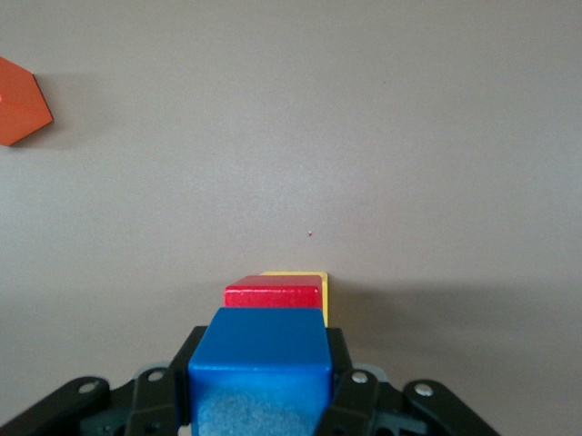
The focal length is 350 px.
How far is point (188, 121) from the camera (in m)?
0.29
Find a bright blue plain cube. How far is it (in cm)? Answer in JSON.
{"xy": [259, 367], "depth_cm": 12.3}
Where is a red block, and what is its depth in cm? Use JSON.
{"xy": [253, 291], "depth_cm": 18.1}
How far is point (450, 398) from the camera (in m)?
0.10
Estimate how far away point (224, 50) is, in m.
0.29
